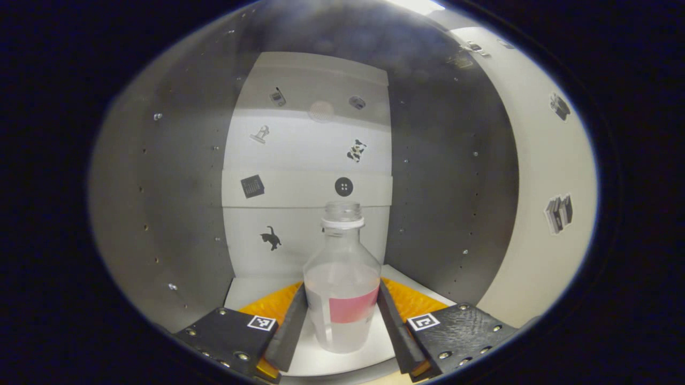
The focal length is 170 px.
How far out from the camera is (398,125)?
1.165 feet

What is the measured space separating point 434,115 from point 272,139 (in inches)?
12.25

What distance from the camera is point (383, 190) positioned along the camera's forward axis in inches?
15.41

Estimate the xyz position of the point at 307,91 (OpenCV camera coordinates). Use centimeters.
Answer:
(-7.5, -26.1, 30.7)

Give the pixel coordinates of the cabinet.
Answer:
(176, 214)

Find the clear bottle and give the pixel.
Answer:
(342, 278)

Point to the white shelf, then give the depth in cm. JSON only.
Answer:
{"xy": [251, 289], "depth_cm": 24.7}

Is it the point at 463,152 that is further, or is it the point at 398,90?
the point at 398,90

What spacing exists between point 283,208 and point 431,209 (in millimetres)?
274

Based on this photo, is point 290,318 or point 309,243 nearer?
point 290,318

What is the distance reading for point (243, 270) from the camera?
0.28m

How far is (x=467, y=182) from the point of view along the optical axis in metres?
0.20

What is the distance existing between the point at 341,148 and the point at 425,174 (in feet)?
0.59

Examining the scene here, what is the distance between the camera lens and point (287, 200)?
1.025ft

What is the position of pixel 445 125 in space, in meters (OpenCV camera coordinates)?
(0.180, -0.137, 0.232)

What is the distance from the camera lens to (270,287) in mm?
267

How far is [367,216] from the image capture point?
0.38m

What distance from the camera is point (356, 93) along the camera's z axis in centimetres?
35.3

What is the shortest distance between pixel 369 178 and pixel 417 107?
0.21 m

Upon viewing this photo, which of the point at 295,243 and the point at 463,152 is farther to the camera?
the point at 295,243
